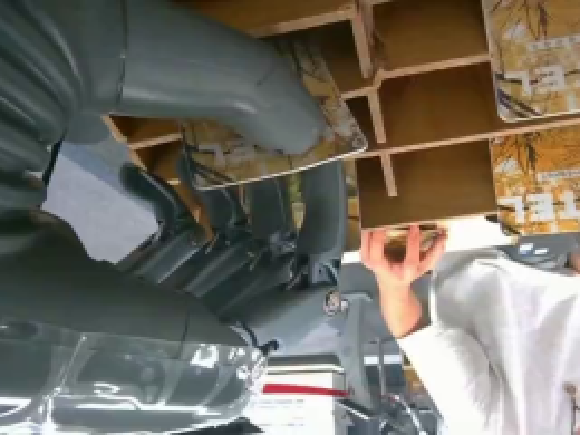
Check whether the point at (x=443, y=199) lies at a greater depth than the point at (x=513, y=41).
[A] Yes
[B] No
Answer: [A] Yes
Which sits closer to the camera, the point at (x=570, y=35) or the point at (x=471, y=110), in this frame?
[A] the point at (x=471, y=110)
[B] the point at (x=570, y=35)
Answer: [B] the point at (x=570, y=35)
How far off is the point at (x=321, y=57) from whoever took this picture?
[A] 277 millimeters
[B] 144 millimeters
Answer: [B] 144 millimeters
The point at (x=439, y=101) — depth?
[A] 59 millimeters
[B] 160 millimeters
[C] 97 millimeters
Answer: [B] 160 millimeters
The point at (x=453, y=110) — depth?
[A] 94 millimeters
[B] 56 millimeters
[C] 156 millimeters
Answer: [C] 156 millimeters
